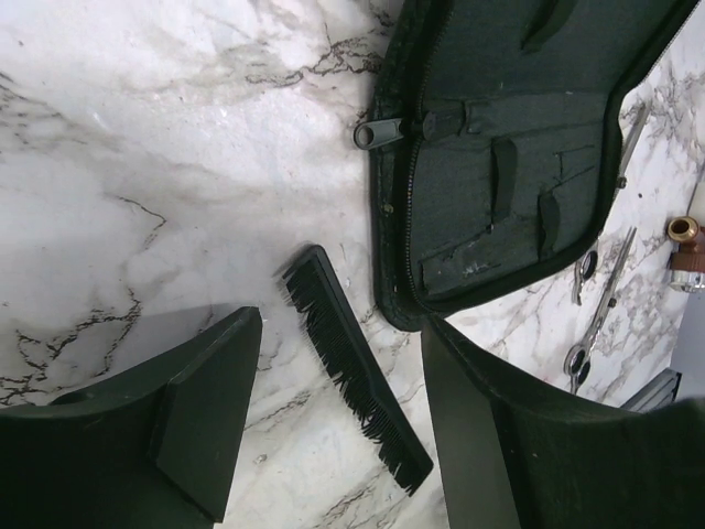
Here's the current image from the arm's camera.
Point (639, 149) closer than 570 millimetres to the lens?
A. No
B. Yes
B. Yes
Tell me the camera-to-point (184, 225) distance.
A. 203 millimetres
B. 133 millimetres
B. 133 millimetres
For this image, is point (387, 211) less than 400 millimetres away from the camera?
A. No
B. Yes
B. Yes
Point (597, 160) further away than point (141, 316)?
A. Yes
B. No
A. Yes
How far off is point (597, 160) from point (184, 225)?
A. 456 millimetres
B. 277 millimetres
B. 277 millimetres
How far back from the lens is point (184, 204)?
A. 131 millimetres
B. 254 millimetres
A. 131 millimetres
